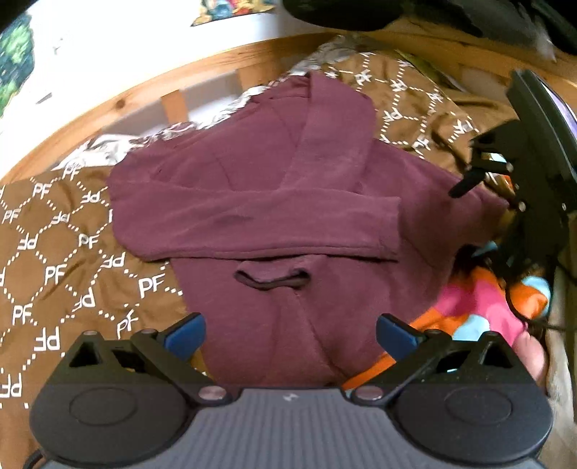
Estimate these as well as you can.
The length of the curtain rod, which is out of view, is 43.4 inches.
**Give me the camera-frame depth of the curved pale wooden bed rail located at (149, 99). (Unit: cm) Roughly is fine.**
43

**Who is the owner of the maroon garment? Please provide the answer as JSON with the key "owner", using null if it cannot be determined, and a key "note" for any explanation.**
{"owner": null, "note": "The photo does not show who owns the garment."}

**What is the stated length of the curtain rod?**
The stated length of the curtain rod is 43.4 inches.

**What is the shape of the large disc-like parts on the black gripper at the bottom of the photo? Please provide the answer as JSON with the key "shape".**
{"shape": "round"}

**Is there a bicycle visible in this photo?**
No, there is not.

